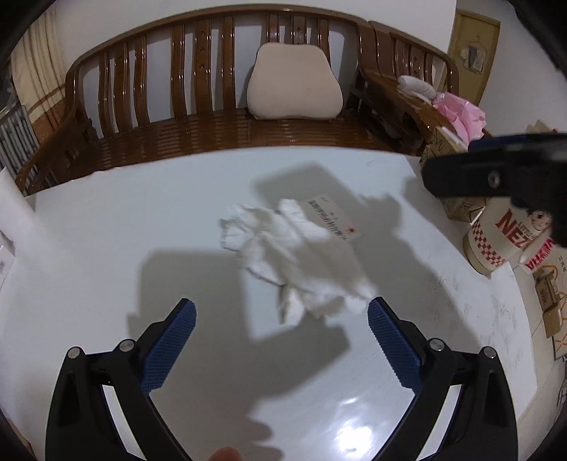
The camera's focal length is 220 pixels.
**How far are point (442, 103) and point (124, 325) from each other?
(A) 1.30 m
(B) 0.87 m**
A

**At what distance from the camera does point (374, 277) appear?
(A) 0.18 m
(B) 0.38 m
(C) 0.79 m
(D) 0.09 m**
A

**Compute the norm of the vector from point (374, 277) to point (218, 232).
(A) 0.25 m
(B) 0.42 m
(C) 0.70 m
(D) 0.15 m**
D

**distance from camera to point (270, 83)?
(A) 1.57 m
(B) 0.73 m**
B

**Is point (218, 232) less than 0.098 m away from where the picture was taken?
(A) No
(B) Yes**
A

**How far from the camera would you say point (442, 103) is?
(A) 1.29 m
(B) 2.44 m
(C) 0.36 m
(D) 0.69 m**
D

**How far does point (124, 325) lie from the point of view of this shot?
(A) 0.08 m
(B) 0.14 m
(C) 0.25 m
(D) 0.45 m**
B

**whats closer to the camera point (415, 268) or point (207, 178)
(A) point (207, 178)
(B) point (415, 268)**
B

